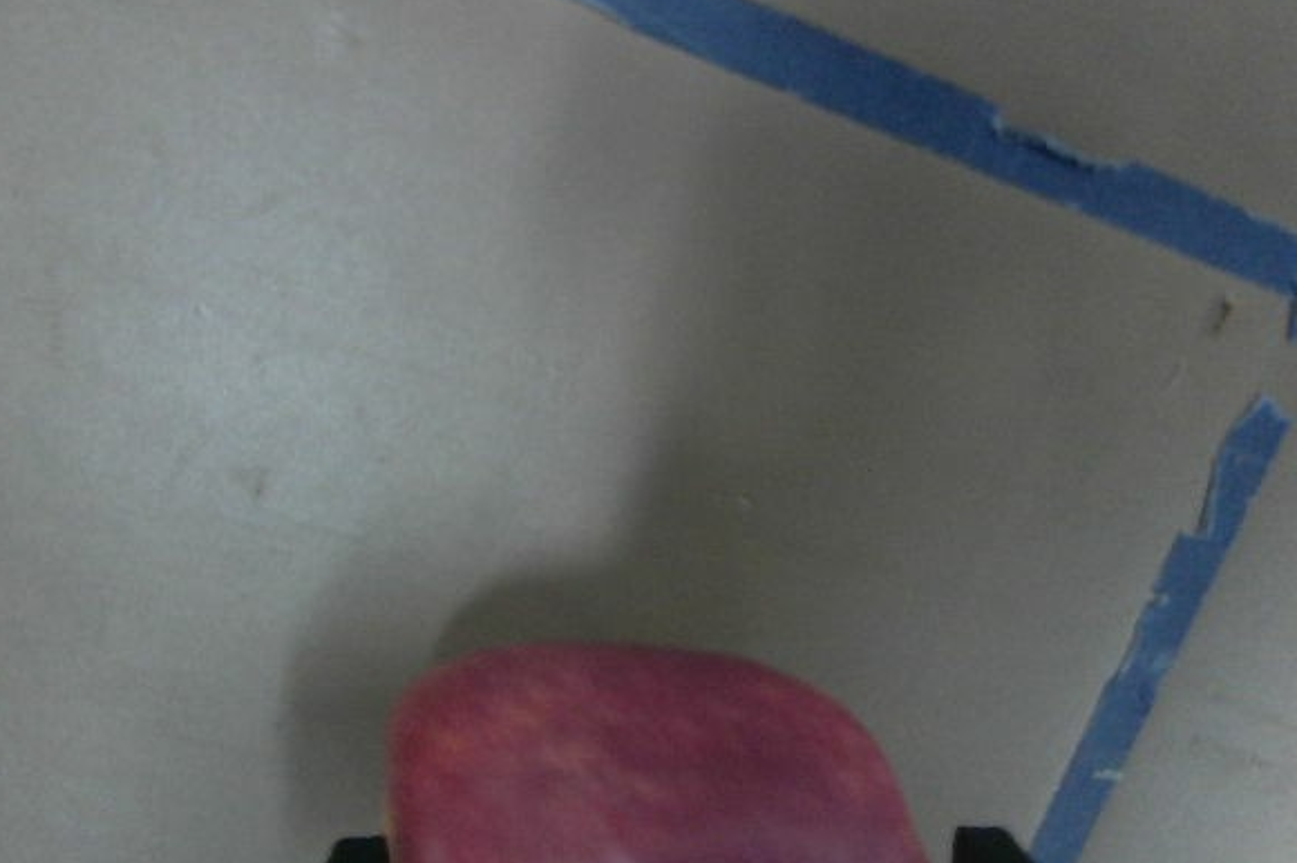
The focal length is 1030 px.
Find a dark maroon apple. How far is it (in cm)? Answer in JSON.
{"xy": [649, 837], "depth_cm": 14.5}
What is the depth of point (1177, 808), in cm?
19.0
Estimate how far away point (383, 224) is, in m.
0.15
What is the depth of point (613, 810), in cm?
14.7
